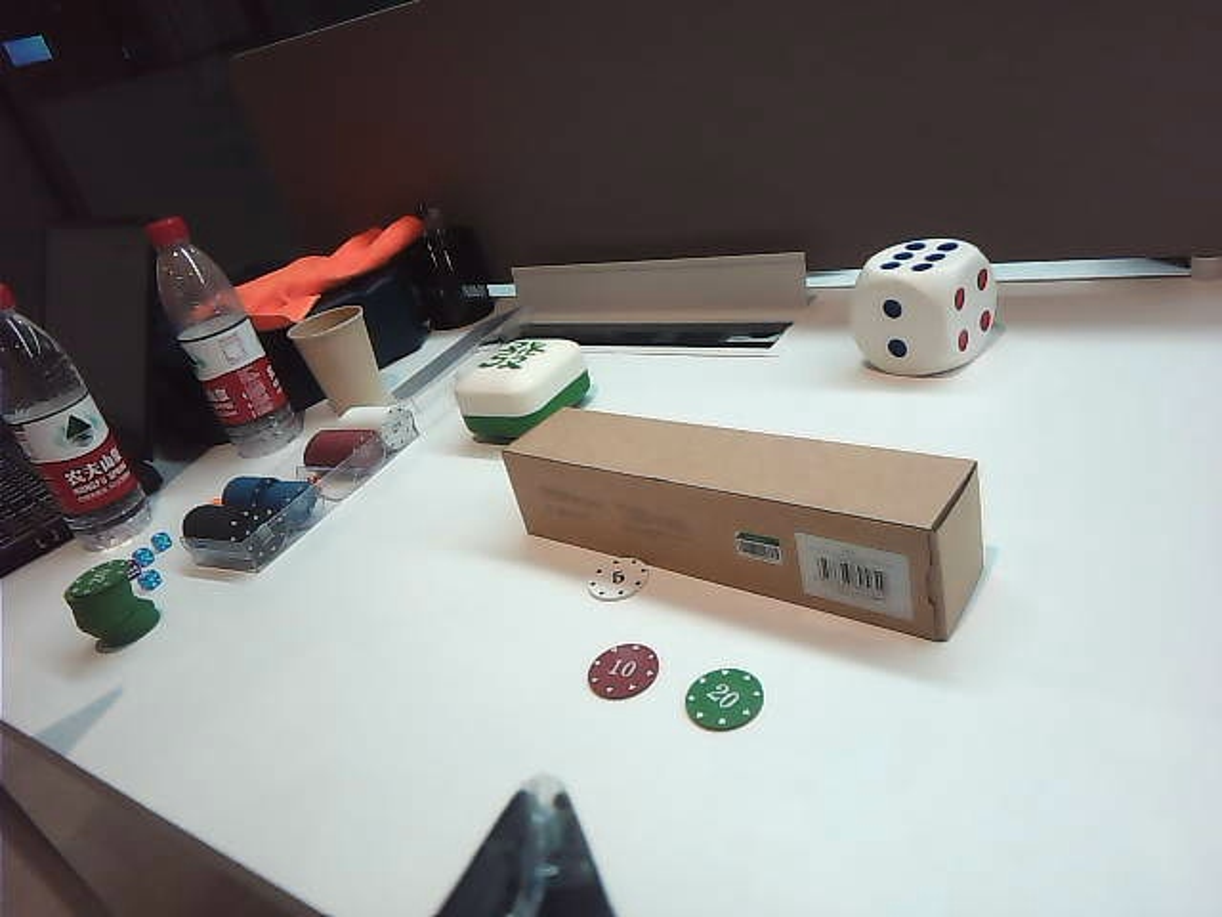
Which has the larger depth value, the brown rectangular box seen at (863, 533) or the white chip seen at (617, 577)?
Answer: The white chip
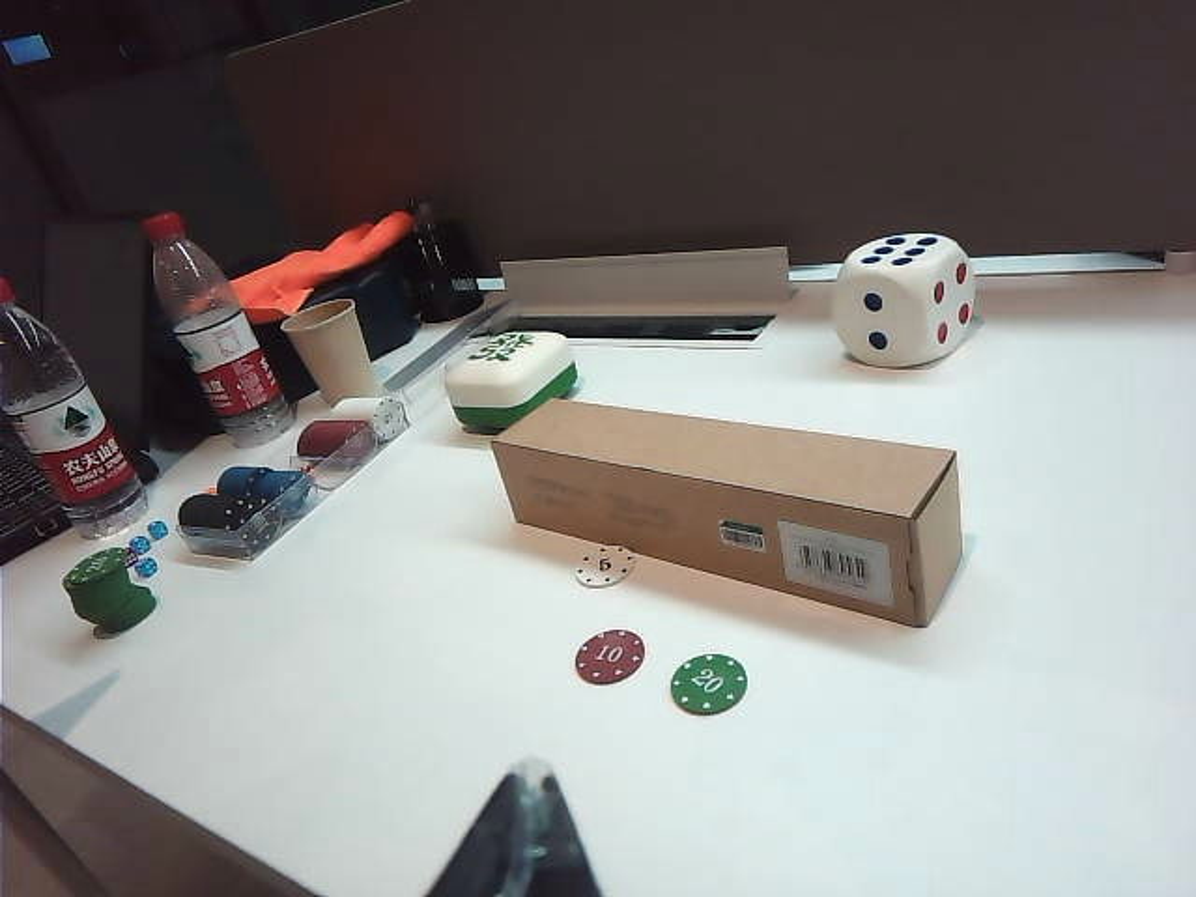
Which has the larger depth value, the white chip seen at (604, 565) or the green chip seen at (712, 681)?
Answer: The white chip
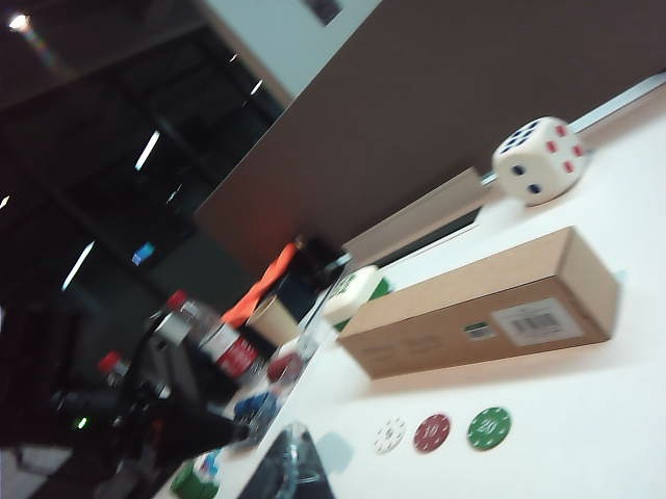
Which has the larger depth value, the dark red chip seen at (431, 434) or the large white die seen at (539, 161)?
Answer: The large white die
